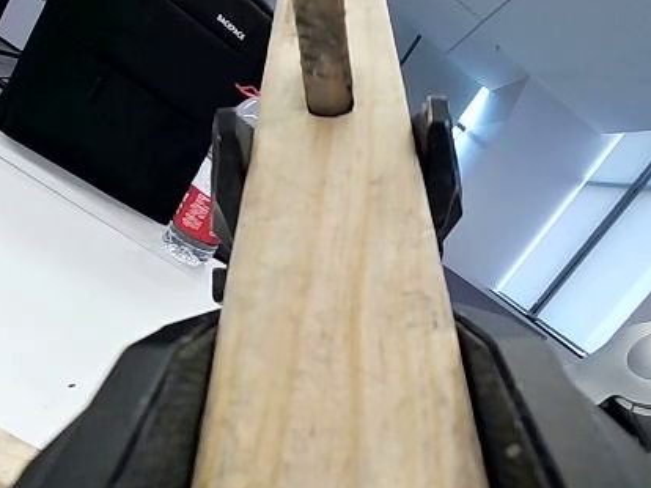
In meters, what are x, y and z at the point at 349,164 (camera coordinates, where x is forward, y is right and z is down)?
(0.112, 0.006, -0.018)

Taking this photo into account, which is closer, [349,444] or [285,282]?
[349,444]

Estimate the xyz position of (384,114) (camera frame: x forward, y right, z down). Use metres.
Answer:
(0.123, 0.015, -0.032)

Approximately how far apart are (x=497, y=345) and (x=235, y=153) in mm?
78

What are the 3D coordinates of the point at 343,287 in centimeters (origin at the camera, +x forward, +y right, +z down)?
(8.8, 0.3, 0.8)

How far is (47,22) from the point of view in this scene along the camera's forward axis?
76.3 cm

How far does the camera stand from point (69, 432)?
5.8cm

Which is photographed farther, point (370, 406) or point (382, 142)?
point (382, 142)

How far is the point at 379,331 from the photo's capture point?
78 mm

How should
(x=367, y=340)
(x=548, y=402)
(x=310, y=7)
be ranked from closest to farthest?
(x=548, y=402)
(x=367, y=340)
(x=310, y=7)

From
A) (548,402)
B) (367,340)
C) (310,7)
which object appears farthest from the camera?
(310,7)

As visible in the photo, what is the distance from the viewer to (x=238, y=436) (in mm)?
67

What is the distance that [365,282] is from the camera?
8.8 cm

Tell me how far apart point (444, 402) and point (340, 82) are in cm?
8.3

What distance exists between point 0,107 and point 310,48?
82.4 cm

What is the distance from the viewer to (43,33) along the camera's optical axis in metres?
0.76

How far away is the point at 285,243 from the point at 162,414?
43mm

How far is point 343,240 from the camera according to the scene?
97 millimetres

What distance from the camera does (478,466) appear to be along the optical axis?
2.40 inches

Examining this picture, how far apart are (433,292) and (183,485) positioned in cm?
5.0

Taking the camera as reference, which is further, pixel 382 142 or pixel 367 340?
pixel 382 142

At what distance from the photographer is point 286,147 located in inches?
4.58
